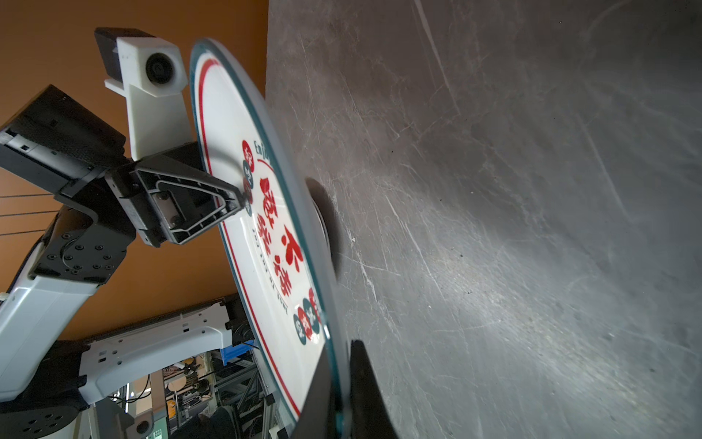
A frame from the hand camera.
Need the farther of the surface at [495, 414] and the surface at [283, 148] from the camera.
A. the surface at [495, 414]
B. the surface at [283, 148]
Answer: A
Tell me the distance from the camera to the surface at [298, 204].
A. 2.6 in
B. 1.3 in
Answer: A
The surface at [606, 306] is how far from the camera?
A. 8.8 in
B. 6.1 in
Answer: B
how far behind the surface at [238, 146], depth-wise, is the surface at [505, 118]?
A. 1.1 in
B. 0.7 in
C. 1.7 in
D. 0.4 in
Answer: C
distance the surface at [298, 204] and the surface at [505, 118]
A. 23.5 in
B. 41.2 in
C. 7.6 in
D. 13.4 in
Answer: C
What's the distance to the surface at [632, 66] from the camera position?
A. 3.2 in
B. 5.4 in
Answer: B
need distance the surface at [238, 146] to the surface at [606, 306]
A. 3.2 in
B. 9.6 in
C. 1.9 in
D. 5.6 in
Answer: B
